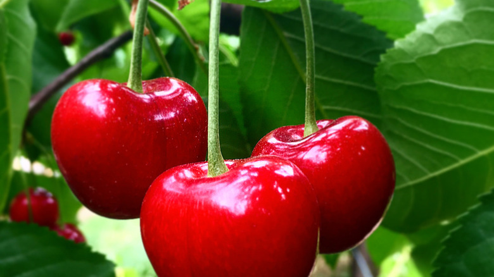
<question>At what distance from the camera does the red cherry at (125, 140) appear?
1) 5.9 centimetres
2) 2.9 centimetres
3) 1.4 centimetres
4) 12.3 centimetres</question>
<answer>4)</answer>
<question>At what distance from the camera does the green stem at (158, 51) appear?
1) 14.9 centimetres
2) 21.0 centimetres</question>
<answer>1)</answer>
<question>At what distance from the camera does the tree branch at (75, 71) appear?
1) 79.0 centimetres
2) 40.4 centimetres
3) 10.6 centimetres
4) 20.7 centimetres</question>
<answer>4)</answer>
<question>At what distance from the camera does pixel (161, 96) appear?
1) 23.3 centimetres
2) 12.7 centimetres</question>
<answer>2)</answer>
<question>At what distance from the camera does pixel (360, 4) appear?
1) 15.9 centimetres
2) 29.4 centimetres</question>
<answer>1)</answer>
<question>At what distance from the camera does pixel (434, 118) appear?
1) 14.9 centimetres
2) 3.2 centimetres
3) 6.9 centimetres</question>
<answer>1)</answer>
